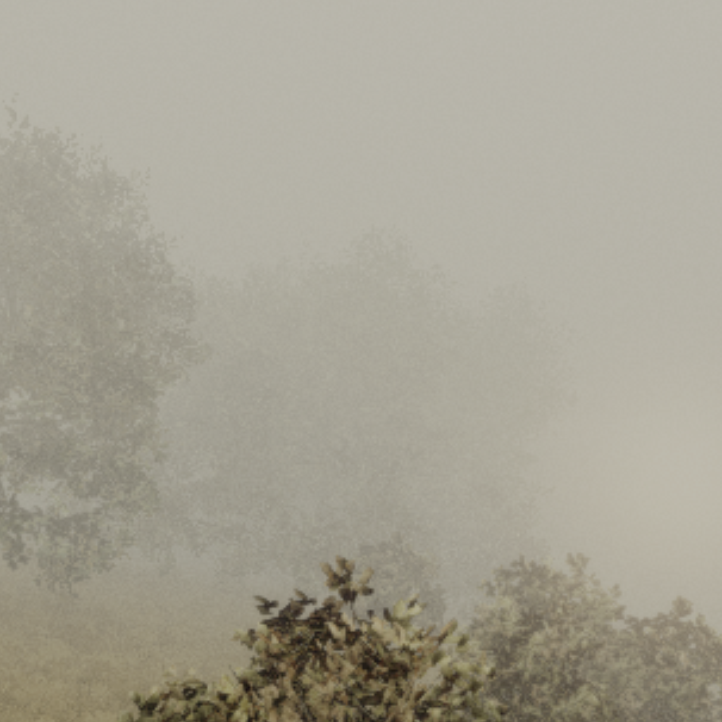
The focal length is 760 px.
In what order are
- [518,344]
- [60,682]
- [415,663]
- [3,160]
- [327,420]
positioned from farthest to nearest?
[518,344], [327,420], [3,160], [60,682], [415,663]

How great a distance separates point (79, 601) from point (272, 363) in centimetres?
1306

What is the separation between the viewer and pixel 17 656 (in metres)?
12.8

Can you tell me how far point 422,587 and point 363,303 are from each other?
13800mm

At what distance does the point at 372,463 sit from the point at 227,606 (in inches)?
389

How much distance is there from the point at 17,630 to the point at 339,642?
46.4ft

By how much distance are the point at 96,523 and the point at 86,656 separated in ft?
20.6

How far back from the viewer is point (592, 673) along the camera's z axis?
42.3 feet

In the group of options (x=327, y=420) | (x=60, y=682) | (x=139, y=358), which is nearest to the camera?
(x=60, y=682)

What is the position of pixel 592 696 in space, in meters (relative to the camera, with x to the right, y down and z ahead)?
(3.03, 4.42, 9.71)

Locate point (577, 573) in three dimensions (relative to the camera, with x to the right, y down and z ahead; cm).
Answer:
(410, 403, 1413)

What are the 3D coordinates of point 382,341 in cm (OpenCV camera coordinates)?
(94, -71, 3254)

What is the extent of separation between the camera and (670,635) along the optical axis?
13.2 meters

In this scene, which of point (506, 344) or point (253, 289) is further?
point (506, 344)

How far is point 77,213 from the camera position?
20.5 metres

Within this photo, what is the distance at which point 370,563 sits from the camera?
2245cm

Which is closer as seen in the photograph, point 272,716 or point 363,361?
point 272,716

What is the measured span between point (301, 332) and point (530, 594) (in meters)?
21.3

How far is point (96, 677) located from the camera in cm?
1268

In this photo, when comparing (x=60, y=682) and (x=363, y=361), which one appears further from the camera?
(x=363, y=361)

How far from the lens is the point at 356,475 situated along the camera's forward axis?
31112 millimetres

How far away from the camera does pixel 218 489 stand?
31154 mm
